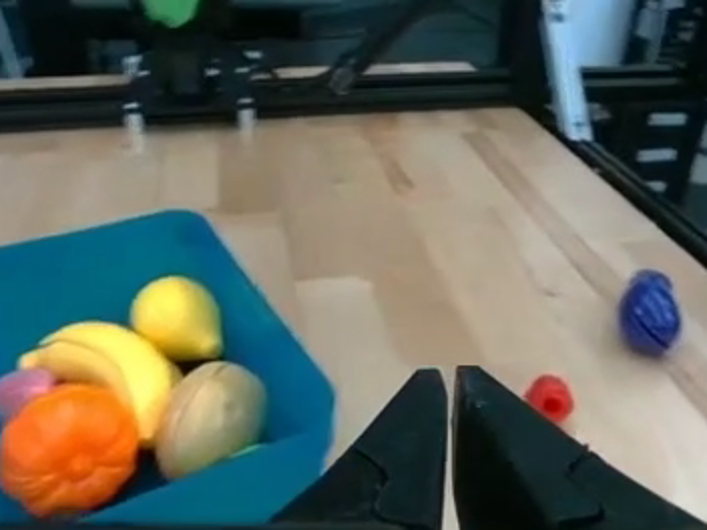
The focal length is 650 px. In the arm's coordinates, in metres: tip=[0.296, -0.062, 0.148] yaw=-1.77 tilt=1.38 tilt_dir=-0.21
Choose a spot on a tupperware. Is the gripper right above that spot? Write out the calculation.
Tupperware: at (274, 416)
Spot straight below the gripper: below the picture
Offset right in the picture ≈ -0.058 m
Offset up in the picture ≈ 0.133 m
Picture right, in the arm's axes = (cos(yaw), sin(yaw)) = (cos(-1.77), sin(-1.77)) = (-0.198, -0.980)
Picture up, in the arm's axes = (-sin(yaw), cos(yaw)) = (0.980, -0.198)
Move = offset right · picture right + offset up · picture up = -0.058 · (-0.198, -0.980) + 0.133 · (0.980, -0.198) = (0.142, 0.031) m
New position = tip + move = (0.296, -0.062) + (0.142, 0.031) = (0.438, -0.031) m
Distance to move = √(0.142² + 0.031²) = 0.145 m
Lined up (within 0.02 m)? 0.145 ≥ 0.02, so no
